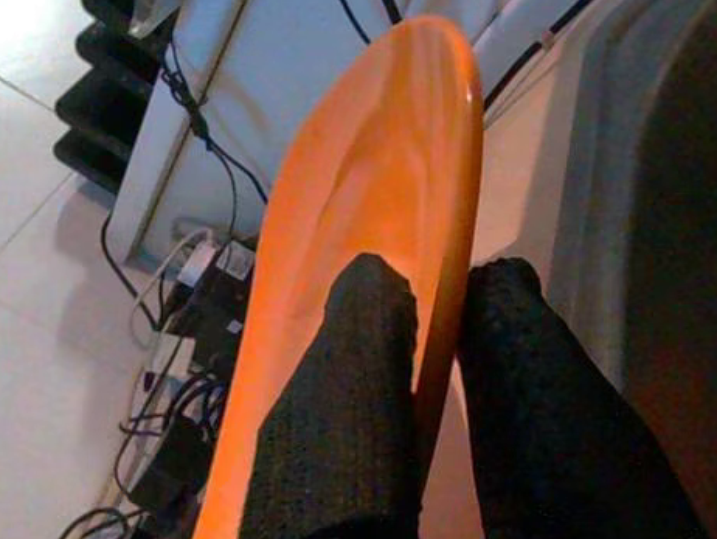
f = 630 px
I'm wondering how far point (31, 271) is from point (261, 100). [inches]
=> 17.0 in.
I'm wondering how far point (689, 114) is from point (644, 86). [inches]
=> 1.0 in.
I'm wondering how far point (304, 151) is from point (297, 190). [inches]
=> 0.6 in.
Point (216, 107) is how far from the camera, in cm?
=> 58.4 cm.
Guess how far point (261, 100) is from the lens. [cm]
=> 55.1 cm.
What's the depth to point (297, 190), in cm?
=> 24.9 cm.
